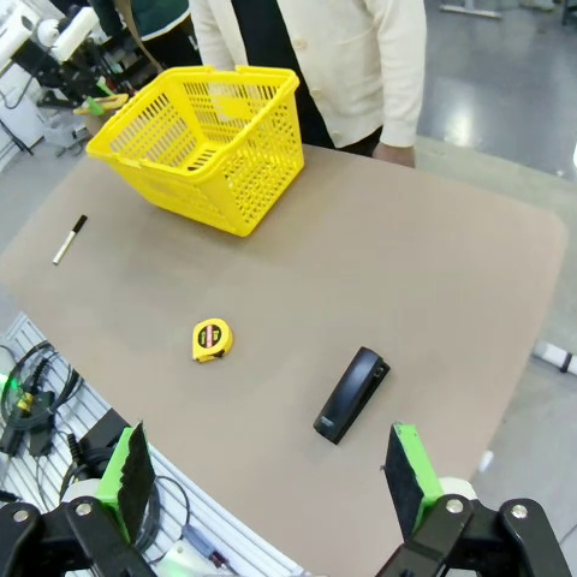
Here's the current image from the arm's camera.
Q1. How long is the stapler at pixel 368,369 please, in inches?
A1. Probably 4.4 inches.

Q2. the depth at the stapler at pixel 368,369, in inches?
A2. The stapler at pixel 368,369 sits about 19.2 inches away.

